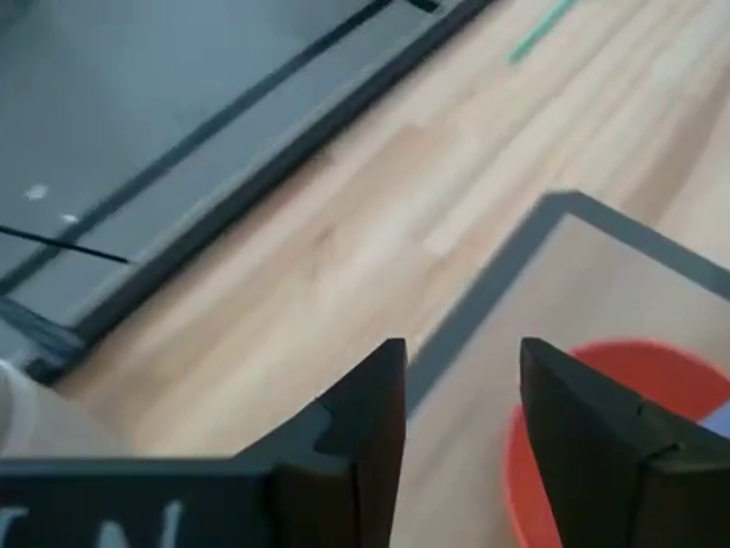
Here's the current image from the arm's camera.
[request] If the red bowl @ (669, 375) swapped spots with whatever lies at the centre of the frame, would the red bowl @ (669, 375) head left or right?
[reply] left
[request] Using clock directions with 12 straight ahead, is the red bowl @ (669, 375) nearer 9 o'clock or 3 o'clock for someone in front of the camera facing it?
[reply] 9 o'clock
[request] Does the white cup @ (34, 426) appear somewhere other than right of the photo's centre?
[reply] yes
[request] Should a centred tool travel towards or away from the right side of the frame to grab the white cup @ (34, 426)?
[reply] away from
